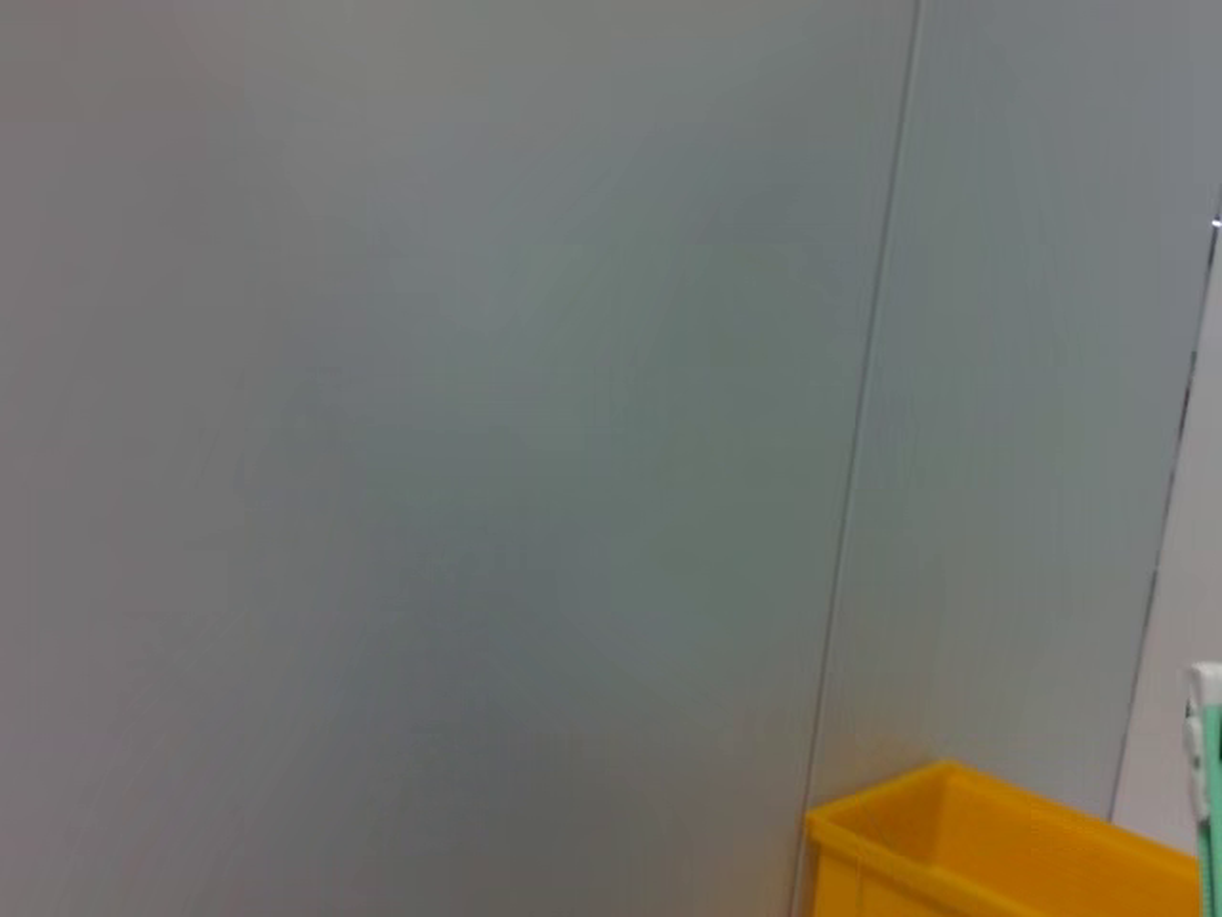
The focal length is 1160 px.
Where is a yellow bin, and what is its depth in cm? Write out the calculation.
Location: (940, 841)
Opposite edges: (812, 839), (1142, 839)
Apparent size = 1142 − 812 = 330 px
Real size ≈ 17.7 cm
Distance = focal length × real size ÷ apparent size = 1160 × 17.7 ÷ 330 = 62.2 cm
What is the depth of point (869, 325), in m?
0.554
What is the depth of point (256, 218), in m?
0.340
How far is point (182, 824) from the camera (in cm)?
35.9
